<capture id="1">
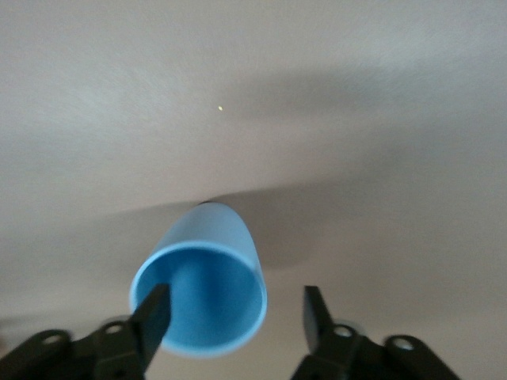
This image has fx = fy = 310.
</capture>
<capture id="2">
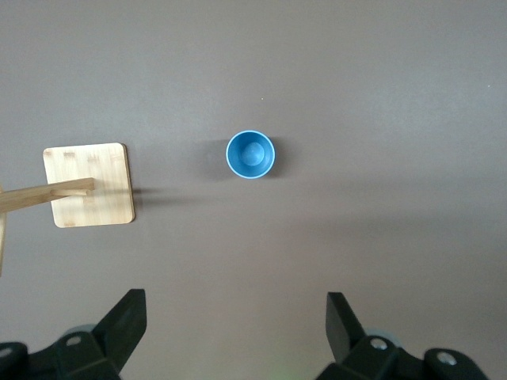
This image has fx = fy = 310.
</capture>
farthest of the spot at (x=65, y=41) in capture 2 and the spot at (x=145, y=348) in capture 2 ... The spot at (x=145, y=348) in capture 2
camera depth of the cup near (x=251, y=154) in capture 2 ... 0.592 m
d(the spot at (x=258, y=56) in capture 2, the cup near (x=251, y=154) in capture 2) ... 0.186 m
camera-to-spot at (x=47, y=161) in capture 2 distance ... 0.595 m
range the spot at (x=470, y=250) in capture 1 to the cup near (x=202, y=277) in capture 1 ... 0.261 m
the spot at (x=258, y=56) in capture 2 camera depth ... 0.575 m
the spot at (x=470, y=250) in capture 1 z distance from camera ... 0.302 m
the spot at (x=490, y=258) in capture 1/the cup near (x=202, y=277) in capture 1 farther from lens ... The spot at (x=490, y=258) in capture 1
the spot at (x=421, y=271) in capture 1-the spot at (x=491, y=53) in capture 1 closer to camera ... The spot at (x=491, y=53) in capture 1
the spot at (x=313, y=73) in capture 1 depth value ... 0.243 m
